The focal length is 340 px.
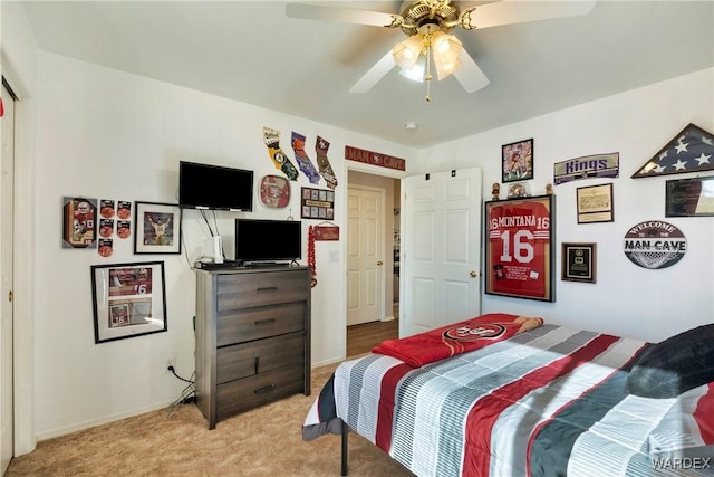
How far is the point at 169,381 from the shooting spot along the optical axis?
2.48 metres

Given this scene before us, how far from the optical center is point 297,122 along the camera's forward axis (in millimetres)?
3133

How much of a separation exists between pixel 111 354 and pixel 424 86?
2866mm

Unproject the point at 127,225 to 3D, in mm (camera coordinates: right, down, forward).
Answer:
(-1577, -92, 2326)

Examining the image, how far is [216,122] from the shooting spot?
270 centimetres

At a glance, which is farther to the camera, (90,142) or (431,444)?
(90,142)

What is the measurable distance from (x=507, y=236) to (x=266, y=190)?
2292mm

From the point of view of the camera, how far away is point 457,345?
169 cm

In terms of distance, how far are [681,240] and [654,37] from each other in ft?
4.41

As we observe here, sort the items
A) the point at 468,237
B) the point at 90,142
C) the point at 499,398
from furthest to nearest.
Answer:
1. the point at 468,237
2. the point at 90,142
3. the point at 499,398

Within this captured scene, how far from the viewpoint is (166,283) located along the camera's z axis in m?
2.46

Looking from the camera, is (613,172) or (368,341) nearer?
(613,172)

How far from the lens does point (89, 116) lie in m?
2.21

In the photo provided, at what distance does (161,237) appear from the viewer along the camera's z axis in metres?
2.44

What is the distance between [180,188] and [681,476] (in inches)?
104

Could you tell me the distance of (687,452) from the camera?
0.84m

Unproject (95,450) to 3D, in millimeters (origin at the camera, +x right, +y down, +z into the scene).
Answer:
(-1503, 1217, 1942)

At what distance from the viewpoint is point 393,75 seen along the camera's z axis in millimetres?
2355

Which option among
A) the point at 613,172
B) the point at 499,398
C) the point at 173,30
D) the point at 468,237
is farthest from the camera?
the point at 468,237

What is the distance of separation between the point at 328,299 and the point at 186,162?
5.79 feet

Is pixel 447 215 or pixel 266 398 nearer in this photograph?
pixel 266 398

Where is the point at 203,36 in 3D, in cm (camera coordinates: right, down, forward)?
(-87, -114, 191)

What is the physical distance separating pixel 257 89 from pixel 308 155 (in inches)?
30.8
